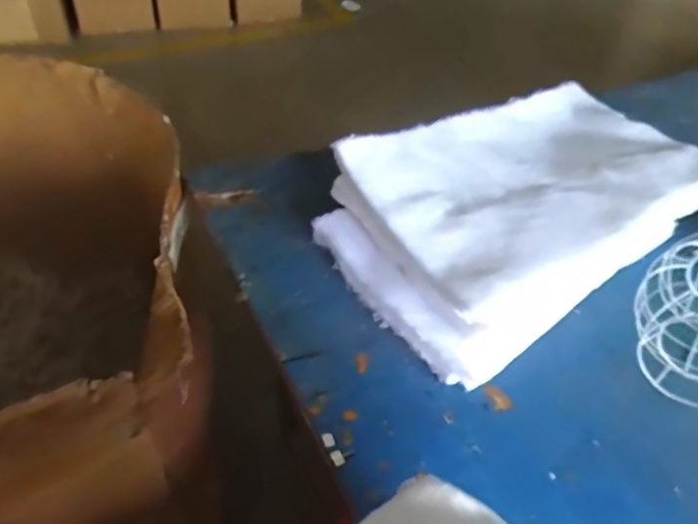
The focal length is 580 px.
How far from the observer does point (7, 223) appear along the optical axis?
1155 millimetres

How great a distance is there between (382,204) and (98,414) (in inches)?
13.47

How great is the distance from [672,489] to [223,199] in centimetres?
57.8

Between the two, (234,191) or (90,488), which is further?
(234,191)

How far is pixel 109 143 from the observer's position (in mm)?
1056

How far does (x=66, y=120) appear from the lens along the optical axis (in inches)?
41.71

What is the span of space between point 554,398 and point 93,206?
97.3 cm

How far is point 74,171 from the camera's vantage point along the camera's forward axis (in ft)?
3.70

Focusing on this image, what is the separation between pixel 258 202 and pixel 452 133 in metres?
0.26

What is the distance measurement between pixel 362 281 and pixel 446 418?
168mm

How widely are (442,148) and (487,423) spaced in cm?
32.9

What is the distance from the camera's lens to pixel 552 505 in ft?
1.56

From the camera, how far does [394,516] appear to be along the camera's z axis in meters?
0.37

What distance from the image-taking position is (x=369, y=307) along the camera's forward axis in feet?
2.05

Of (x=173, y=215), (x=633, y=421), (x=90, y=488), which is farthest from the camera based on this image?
(x=173, y=215)

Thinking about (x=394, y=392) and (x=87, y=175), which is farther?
(x=87, y=175)

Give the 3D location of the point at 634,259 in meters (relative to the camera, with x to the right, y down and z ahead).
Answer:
(0.343, -0.003, 0.684)

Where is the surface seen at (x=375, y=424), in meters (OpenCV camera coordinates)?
(0.024, 0.146, 0.520)

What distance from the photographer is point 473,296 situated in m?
0.54

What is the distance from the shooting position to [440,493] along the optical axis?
37.5 cm

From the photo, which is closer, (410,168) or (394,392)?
(394,392)

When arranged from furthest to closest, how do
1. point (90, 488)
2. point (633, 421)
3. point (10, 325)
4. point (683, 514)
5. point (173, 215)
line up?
point (10, 325)
point (173, 215)
point (90, 488)
point (633, 421)
point (683, 514)

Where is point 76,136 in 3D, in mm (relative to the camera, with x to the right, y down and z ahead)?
(-499, -230, 1076)
